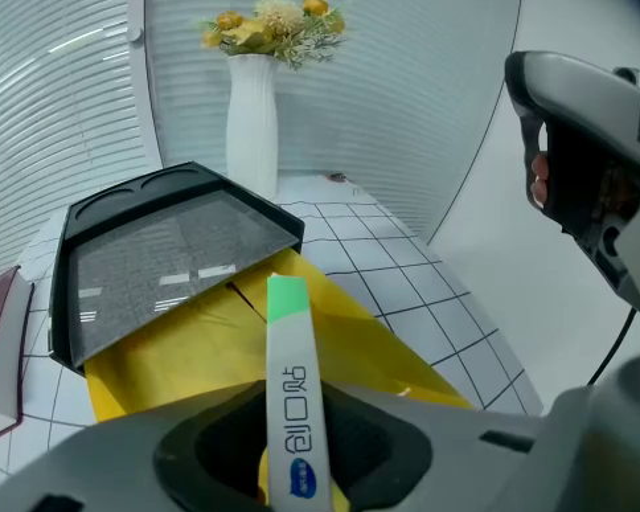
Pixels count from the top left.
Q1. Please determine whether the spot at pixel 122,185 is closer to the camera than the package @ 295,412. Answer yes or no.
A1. no

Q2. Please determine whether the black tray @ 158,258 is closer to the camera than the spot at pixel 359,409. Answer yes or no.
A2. no

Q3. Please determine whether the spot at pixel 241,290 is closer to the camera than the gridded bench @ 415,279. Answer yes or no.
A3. yes

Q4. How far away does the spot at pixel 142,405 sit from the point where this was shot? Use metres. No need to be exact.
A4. 0.09

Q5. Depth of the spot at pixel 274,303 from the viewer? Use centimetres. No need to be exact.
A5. 10

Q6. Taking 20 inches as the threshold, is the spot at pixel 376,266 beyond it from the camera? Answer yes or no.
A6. no

